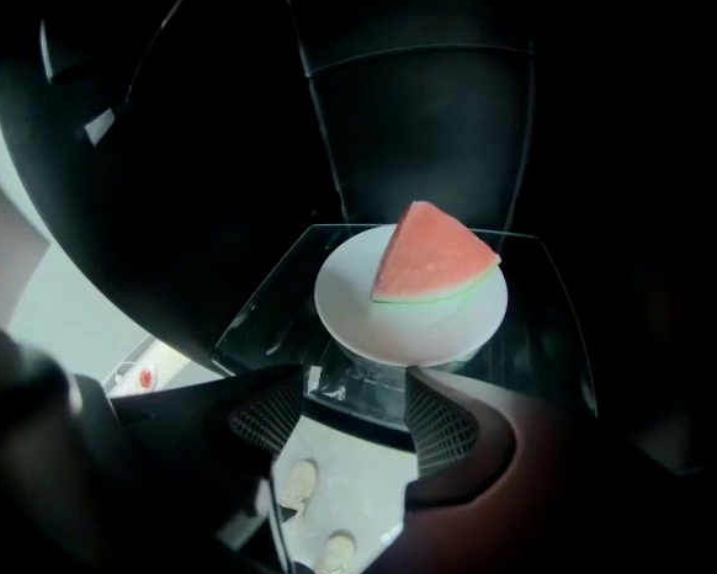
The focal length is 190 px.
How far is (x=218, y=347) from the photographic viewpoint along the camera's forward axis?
0.151 metres

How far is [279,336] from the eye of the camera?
203mm

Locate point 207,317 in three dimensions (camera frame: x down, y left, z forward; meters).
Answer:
(0.027, 0.132, 0.136)

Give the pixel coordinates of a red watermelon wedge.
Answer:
[433, 256]

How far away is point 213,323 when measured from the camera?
0.470 ft

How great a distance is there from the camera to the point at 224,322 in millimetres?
156

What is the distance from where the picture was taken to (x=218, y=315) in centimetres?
14.8

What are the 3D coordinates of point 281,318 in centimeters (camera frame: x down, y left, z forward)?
(3.7, 9.1, 20.9)

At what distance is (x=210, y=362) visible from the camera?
139 millimetres

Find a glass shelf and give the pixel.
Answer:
(267, 317)

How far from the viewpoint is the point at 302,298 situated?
229mm

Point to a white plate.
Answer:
(365, 317)

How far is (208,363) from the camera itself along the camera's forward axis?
0.454ft
